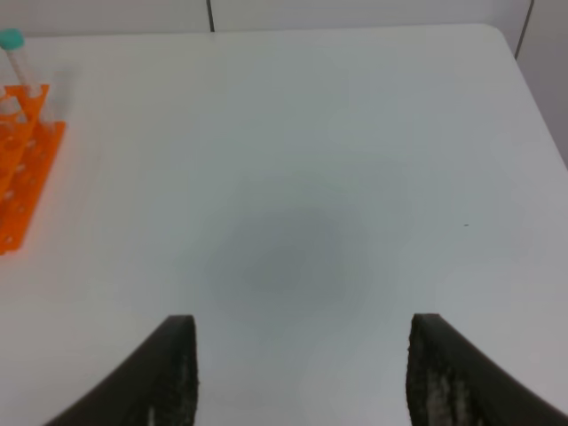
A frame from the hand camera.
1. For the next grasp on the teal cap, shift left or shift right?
left
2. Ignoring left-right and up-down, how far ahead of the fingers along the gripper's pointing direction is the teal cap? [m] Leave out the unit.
0.384
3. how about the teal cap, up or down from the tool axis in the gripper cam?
up
